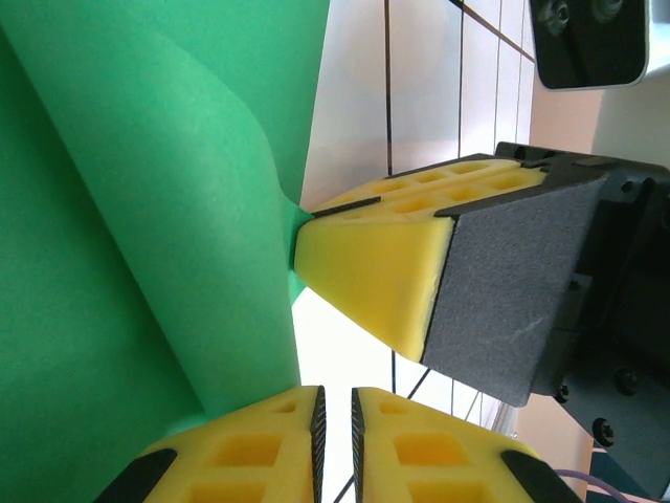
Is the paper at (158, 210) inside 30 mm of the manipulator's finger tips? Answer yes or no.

no

